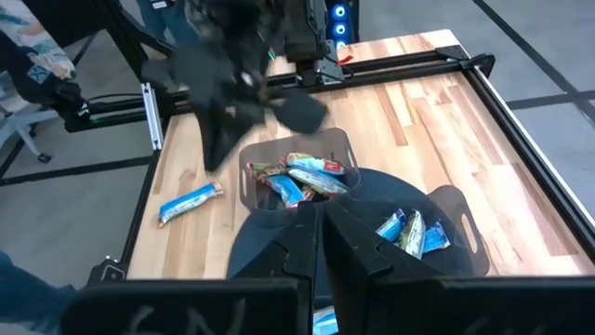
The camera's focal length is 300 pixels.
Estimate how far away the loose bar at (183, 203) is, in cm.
54.8
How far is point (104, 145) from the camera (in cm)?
201.9
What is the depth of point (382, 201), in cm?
52.8
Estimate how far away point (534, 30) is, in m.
2.17
